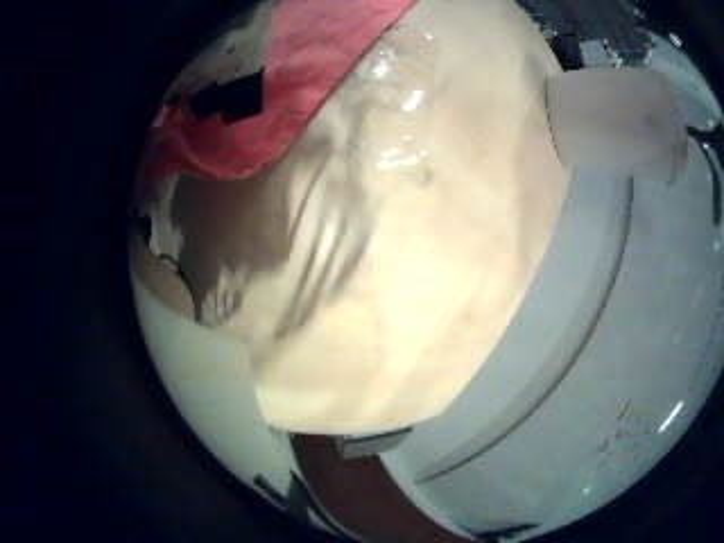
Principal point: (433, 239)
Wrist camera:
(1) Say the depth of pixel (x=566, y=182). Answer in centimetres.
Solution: 26.9 cm.
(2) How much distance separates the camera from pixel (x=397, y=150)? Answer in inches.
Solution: 3.9 in.
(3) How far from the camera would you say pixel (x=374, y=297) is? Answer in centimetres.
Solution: 11.8 cm.
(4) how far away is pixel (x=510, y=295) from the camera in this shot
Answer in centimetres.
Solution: 23.5 cm.
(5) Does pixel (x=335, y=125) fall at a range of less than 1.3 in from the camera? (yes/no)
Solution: No.
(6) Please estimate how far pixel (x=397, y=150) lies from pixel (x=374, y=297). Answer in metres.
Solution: 0.103 m.
